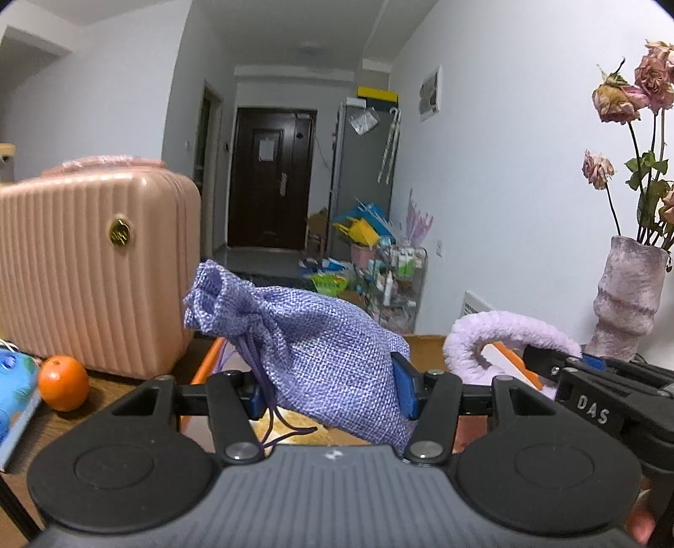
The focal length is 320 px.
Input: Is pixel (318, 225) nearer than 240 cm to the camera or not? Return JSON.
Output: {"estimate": false}
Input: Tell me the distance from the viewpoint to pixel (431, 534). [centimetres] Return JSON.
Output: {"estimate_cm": 3.6}
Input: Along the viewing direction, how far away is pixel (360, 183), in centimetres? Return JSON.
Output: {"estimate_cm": 281.8}
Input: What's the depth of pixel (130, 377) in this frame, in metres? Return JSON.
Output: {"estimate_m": 0.298}
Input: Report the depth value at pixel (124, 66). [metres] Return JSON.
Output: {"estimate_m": 1.799}
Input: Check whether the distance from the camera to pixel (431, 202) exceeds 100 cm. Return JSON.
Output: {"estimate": true}
